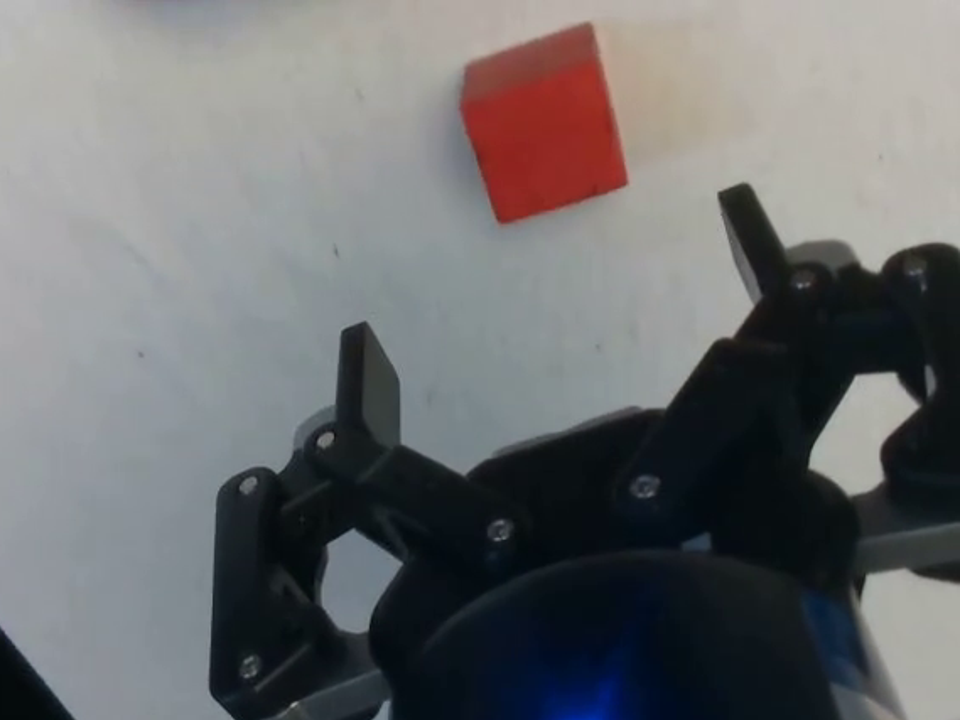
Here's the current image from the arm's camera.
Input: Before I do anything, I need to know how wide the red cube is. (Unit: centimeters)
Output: roughly 5.0 centimeters
